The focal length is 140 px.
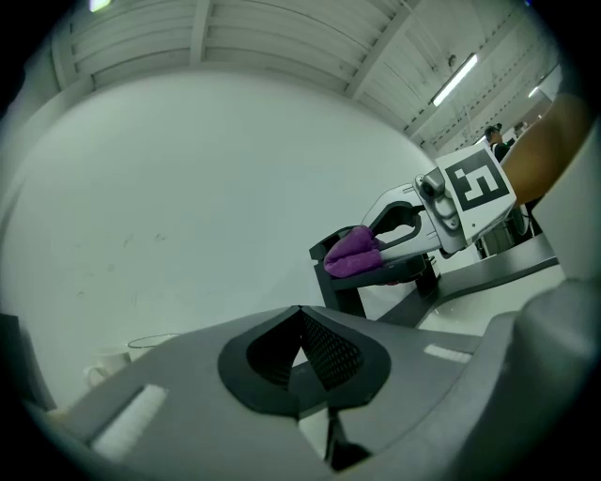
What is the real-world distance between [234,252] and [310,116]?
71.3 cm

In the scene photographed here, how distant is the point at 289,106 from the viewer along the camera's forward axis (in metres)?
0.543

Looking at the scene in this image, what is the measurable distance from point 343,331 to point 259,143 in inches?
17.73

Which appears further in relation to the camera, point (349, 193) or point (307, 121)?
point (307, 121)

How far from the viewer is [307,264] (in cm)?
26.4

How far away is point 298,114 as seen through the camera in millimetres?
529

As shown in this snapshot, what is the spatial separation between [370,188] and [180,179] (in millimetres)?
551

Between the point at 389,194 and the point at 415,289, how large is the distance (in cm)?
35.8

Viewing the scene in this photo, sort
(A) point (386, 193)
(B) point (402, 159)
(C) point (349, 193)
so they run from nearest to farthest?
(A) point (386, 193)
(C) point (349, 193)
(B) point (402, 159)

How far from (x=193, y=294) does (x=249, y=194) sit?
0.207 meters

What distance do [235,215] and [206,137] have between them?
270 millimetres

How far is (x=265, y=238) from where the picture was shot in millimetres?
252

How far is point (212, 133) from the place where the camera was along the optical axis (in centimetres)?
30.4

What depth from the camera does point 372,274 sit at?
141mm

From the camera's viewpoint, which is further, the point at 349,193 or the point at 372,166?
the point at 372,166

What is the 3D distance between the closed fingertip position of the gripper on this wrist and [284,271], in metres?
0.137

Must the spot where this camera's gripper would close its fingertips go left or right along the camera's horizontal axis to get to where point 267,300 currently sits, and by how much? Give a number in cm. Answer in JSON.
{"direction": "left", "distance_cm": 6.3}

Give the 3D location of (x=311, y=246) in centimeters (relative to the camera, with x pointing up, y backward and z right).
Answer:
(-1.6, -28.1, 1.9)

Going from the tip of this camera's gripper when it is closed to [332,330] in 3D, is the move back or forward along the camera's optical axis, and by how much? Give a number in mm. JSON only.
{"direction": "back", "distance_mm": 43}

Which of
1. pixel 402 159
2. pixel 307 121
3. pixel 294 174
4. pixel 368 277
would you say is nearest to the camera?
pixel 368 277

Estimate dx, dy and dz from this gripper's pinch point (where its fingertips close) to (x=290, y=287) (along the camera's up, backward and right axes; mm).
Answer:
(-31, -125, -27)

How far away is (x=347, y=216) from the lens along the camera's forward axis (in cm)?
35.6

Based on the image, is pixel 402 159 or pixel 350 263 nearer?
pixel 350 263

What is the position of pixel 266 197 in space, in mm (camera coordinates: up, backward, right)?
(86, -286, -74)

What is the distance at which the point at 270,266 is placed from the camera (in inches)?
9.30

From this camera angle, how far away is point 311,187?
348mm

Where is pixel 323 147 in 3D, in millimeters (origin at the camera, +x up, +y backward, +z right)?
(328, -458, 79)
